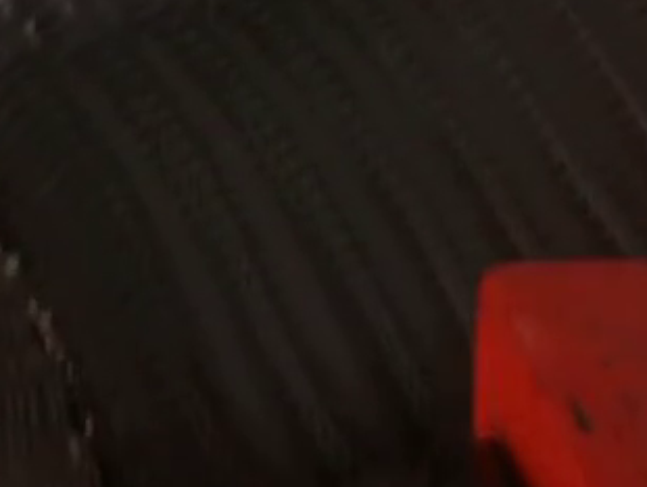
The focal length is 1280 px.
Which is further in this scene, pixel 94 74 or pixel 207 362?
pixel 94 74

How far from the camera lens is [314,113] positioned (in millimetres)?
324

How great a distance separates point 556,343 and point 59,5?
9.11 inches

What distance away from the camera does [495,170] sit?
0.324 meters

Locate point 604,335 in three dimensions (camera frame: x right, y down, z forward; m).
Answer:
(0.024, 0.008, 0.113)

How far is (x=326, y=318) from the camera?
30.5 centimetres

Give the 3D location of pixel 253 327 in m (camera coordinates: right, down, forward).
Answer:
(-0.016, 0.020, 0.302)

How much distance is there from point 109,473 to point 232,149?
3.33 inches

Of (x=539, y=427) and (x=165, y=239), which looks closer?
(x=539, y=427)

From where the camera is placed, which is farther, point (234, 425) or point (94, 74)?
point (94, 74)

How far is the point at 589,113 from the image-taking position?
1.094 feet

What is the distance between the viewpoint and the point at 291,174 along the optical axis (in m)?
0.317

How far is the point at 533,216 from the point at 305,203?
0.057 meters

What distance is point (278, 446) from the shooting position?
29.2 cm

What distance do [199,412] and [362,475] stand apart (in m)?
0.039

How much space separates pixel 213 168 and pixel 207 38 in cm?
3.7

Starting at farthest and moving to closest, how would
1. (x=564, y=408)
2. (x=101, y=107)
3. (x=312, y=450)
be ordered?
1. (x=101, y=107)
2. (x=312, y=450)
3. (x=564, y=408)

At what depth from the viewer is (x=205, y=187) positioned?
0.313 metres

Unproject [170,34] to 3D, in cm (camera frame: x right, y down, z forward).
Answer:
(-4.0, -5.4, 32.7)

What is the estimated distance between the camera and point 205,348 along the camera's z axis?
0.299 meters

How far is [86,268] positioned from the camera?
0.993 ft

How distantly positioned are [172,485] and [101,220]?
6.6 centimetres

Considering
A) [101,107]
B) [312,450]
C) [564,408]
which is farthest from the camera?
[101,107]
